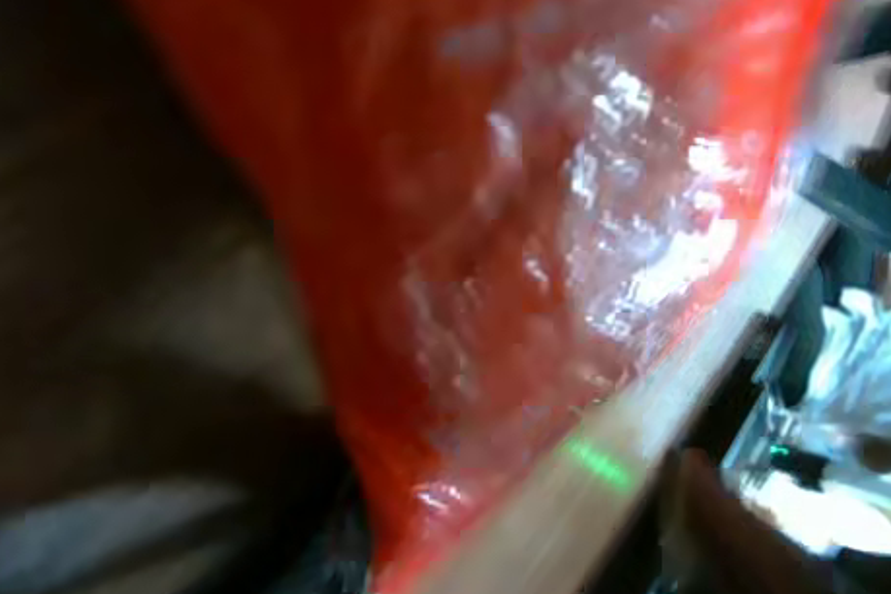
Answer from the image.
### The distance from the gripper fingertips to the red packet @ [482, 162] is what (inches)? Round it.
The gap is 2 in.

